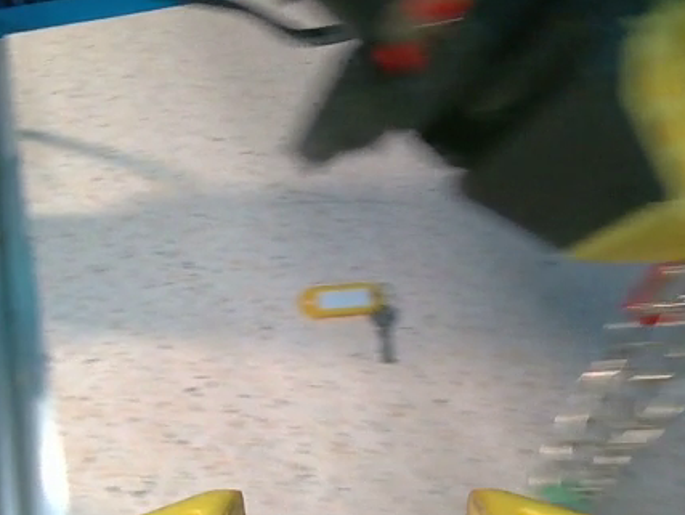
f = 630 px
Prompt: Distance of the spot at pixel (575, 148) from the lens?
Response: 13.6 cm

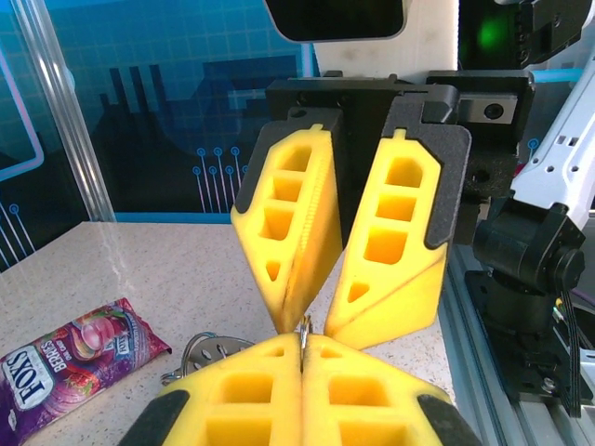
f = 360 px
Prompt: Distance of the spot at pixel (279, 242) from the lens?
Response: 10.5 cm

